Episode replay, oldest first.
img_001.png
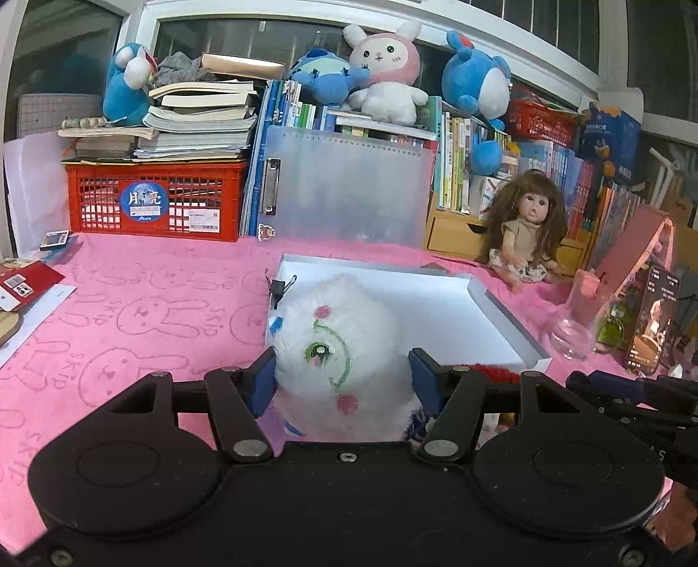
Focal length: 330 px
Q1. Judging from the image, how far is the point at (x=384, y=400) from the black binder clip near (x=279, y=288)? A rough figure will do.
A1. 249 millimetres

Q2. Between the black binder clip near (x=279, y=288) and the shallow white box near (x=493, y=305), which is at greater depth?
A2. the shallow white box

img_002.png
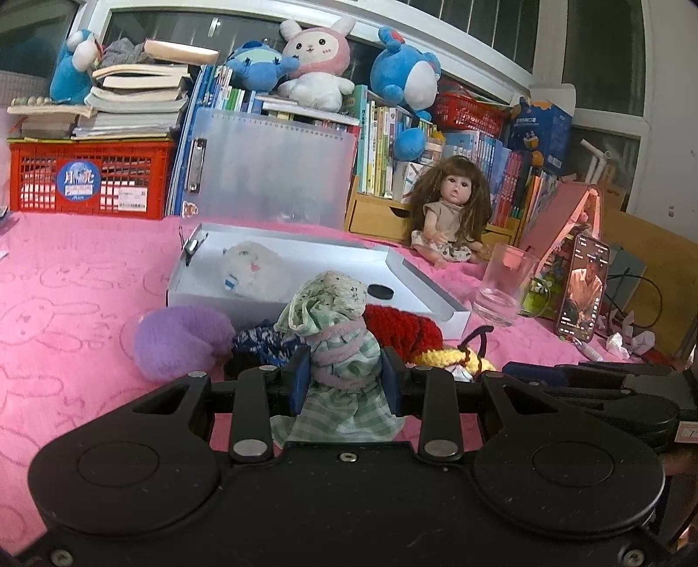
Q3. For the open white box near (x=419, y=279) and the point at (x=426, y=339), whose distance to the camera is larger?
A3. the open white box near (x=419, y=279)

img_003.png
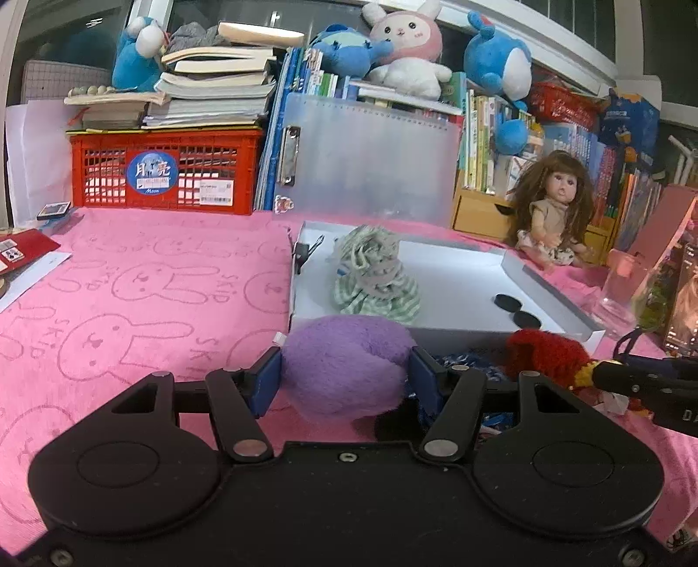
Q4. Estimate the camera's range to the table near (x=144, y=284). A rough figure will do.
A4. 268 millimetres

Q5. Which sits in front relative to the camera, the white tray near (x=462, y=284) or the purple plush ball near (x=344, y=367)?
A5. the purple plush ball

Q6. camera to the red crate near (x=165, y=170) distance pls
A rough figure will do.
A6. 479 millimetres

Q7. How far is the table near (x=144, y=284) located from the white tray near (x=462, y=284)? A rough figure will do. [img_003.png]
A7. 353 millimetres

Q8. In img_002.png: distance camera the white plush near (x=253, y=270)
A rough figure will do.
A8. 315 millimetres

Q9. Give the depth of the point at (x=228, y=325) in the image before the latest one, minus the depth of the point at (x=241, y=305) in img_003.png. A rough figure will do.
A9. -50 millimetres

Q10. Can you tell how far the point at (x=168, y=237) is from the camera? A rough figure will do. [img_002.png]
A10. 445 millimetres

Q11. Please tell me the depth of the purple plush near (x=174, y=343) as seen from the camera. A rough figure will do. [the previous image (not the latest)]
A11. 183 millimetres

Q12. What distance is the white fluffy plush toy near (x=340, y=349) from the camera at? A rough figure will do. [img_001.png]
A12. 133 millimetres

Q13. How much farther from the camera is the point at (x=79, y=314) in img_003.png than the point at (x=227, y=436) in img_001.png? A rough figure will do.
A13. 142 millimetres

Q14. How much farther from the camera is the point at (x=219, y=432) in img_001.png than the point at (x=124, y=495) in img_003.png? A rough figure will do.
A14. 26 millimetres

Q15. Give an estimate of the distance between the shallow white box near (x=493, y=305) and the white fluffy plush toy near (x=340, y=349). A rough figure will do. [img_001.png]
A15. 368 millimetres

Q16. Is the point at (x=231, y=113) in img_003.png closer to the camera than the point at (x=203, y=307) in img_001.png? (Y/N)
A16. N

